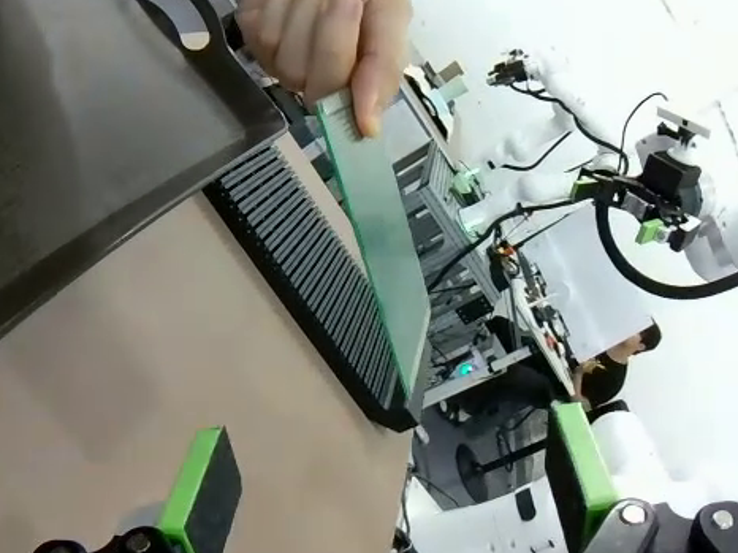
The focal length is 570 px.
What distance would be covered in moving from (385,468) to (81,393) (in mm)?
388

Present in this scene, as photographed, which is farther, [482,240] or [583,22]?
[583,22]

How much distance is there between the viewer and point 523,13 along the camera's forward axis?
3667 mm

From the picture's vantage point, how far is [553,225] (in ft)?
8.471

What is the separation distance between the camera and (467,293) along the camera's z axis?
98.81 inches

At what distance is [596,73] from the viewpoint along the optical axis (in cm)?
377.5

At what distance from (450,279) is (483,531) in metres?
1.841

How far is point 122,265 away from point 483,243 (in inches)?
86.54

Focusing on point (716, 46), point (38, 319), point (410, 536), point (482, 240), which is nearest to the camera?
point (38, 319)

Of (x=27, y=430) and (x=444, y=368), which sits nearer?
(x=27, y=430)

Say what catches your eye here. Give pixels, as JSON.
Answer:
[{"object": "board", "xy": [374, 221]}]

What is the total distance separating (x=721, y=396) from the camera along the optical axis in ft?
11.575

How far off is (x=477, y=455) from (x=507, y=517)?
2.844 meters

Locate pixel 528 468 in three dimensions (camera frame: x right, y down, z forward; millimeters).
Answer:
(1166, 1388, 3919)

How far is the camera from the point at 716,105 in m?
3.675

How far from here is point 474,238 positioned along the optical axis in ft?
7.724

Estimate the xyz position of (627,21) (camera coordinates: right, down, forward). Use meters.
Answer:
(1.883, -1.812, 3.564)

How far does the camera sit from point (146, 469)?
34.8 cm
